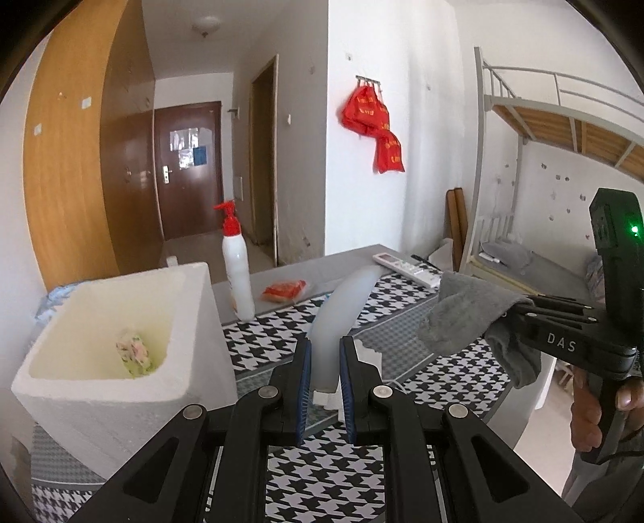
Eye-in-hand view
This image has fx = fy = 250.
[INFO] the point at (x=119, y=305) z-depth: 20 cm
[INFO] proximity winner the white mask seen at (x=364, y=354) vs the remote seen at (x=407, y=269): the white mask
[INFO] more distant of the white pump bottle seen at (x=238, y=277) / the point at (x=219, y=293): the point at (x=219, y=293)
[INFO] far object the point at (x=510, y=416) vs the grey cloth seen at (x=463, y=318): the point at (x=510, y=416)
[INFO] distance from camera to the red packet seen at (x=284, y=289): 46 cm
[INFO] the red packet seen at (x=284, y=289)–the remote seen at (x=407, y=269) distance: 29 cm
